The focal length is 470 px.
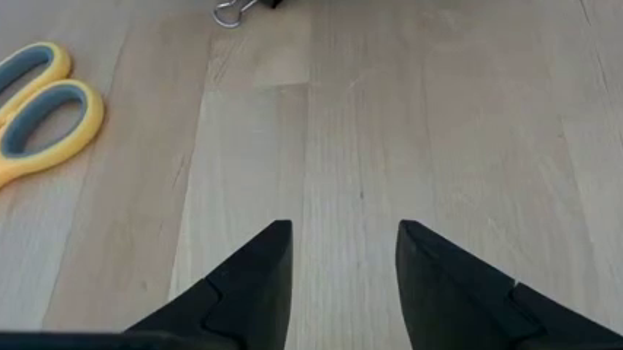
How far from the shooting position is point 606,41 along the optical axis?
0.592 ft

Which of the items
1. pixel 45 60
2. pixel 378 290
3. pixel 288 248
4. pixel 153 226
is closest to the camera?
pixel 288 248

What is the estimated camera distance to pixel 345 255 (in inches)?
6.40

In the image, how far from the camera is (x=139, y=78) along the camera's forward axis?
215mm

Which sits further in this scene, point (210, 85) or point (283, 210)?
point (210, 85)

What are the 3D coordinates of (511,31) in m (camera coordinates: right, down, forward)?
(0.081, -0.058, 0.190)

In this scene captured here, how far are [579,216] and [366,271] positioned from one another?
0.234 feet

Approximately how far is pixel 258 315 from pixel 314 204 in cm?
10.8

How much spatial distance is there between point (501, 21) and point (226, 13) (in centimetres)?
12.3

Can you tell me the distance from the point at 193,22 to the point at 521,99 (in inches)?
5.94

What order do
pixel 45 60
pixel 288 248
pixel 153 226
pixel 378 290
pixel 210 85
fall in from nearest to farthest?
pixel 288 248 → pixel 378 290 → pixel 153 226 → pixel 210 85 → pixel 45 60

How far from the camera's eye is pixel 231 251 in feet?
0.560

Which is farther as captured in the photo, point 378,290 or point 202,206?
point 202,206

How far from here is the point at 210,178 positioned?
18.5 centimetres

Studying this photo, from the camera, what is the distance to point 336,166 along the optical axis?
17.8cm

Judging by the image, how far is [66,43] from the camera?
0.234 metres

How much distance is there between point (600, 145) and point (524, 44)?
0.163 feet

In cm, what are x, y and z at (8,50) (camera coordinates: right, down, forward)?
(-15.9, -6.5, 24.0)

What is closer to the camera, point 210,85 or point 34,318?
point 34,318

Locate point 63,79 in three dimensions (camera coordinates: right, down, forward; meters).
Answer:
(-0.118, -0.046, 0.220)

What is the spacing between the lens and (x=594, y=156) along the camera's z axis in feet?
0.532

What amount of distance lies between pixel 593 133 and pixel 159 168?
16.3 centimetres

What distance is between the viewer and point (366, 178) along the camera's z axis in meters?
0.174
